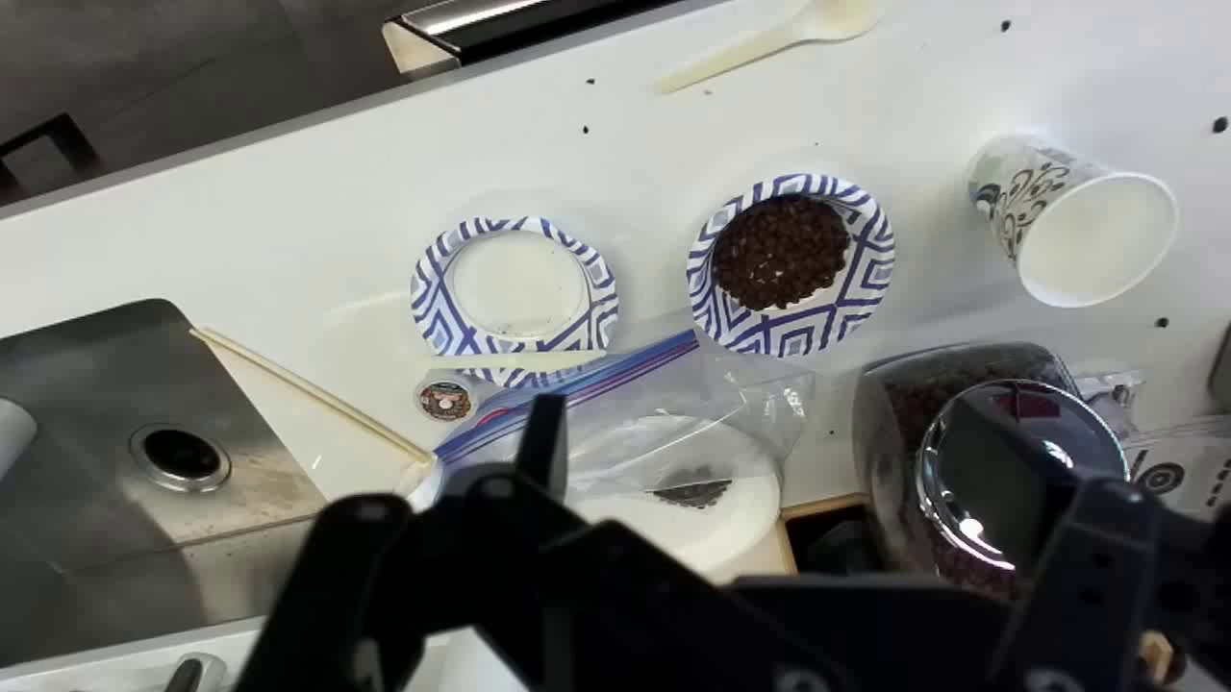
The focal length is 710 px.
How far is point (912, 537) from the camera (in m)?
0.50
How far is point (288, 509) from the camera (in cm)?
95.3
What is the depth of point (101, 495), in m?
0.93
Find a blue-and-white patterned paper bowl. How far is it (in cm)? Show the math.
Pixel: (796, 330)
Edges: (687, 264), (893, 264)
Apparent span = 893 - 687 = 206 px
Actual span ≈ 14.9 cm
Distance from the camera = focal length · actual span / apparent span = 710 · 14.9 / 206 = 51.4 cm
